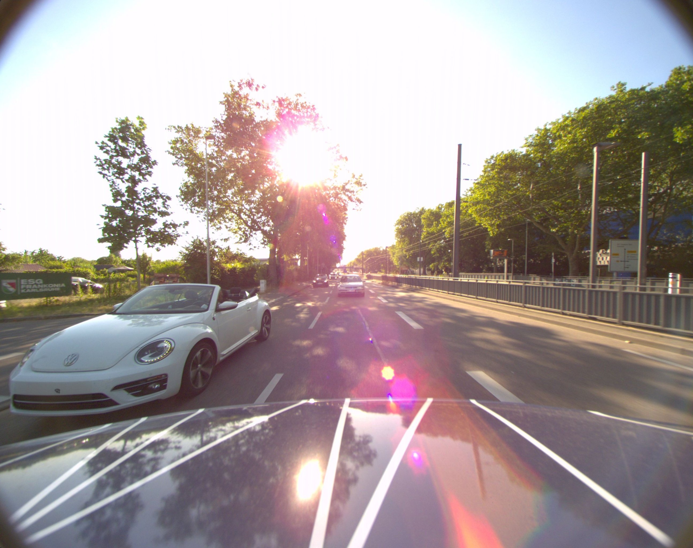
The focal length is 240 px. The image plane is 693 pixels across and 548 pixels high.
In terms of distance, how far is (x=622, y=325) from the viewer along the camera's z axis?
560 cm

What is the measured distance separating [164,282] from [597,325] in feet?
70.5

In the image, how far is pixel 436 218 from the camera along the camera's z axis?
58055 mm

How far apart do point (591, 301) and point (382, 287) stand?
62.1 ft

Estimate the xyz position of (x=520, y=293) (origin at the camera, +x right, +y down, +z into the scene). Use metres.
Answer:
(6.10, 0.58, 8.63)

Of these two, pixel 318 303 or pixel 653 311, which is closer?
pixel 653 311

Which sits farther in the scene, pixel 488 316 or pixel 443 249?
pixel 443 249

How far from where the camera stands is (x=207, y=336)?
3.54 metres

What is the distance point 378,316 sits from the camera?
9.01 metres

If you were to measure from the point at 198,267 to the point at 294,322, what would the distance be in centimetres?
1600

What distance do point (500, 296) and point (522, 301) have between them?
3.71ft

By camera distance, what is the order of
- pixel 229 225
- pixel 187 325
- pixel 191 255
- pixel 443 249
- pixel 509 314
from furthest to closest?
pixel 443 249 > pixel 229 225 > pixel 191 255 > pixel 509 314 > pixel 187 325

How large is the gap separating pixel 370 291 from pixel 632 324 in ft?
52.3

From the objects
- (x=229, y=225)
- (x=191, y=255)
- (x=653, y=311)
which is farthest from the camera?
(x=229, y=225)

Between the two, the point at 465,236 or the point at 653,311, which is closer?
the point at 653,311

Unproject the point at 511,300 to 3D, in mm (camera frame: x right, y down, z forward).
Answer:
(6074, 890, 9027)

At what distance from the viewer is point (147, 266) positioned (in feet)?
114

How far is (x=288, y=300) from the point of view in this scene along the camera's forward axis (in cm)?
1503

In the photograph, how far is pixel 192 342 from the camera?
317 cm

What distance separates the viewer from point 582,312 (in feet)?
21.4

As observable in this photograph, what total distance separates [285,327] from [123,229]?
9.98m

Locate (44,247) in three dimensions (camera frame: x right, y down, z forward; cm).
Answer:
(-7297, -707, 5847)

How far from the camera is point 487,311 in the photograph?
31.3 ft
